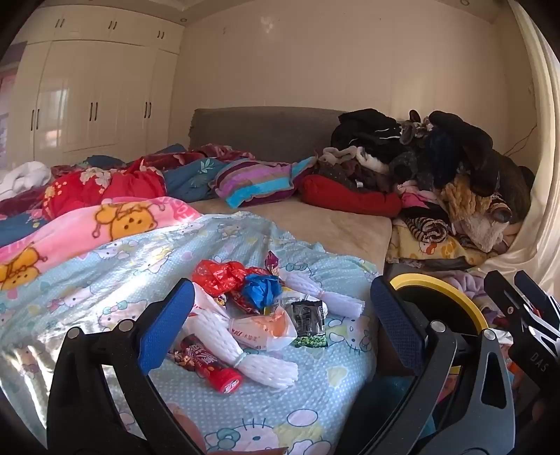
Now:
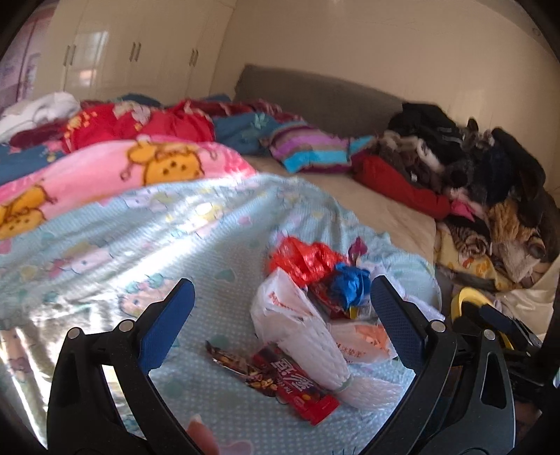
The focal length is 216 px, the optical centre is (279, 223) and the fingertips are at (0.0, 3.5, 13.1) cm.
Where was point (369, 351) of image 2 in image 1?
[262, 335]
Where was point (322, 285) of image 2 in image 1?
[238, 293]
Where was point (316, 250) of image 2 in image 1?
[226, 267]
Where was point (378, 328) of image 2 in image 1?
[278, 319]
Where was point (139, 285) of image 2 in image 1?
[111, 308]
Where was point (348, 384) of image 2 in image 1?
[240, 358]
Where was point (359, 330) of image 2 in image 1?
[255, 321]
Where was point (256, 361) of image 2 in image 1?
[181, 347]
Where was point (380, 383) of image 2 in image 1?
[272, 360]
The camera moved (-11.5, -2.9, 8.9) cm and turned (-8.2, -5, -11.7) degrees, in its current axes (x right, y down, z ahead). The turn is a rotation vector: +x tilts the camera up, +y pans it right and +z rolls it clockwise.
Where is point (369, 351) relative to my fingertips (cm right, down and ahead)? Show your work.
Same point in image 1: (262, 335)
Lens distortion: too large to triangulate
Depth by eye ~ 17.4 cm
Right of the camera ~ 8.9 cm
Down from the camera ~ 12.8 cm
From the fingertips = (right, down, depth) - fingertips = (8.9, 12.8, 17.4) - (0.0, 3.5, 13.1) = (8.9, 9.3, 4.3) cm
Is that point where the fingertips would close? no
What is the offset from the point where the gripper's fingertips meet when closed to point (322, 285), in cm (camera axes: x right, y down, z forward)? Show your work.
Same point in image 1: (238, 293)
Lens distortion: too large to triangulate
Depth by eye ~ 27.8 cm
Right of the camera ~ 5.7 cm
Down from the camera ~ 8.4 cm
From the fingertips = (right, down, depth) - fingertips = (5.7, 8.4, 27.8) - (0.0, 3.5, 13.1) = (5.7, 4.9, 14.7) cm
Is that point where the fingertips would close? no
